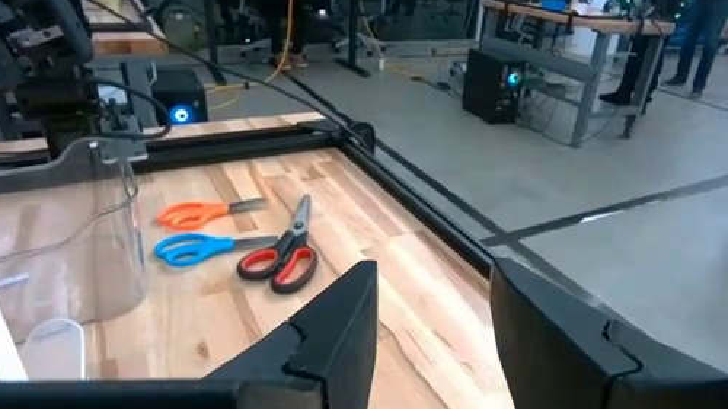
By how much, and which way, is the red-handled scissors at (283,264) off to the side of the gripper (m)?

0.129 m left.

How much more must the gripper move forward for its fingers to be level with the red-handled scissors at (283,264) (m)?

0.336 m.

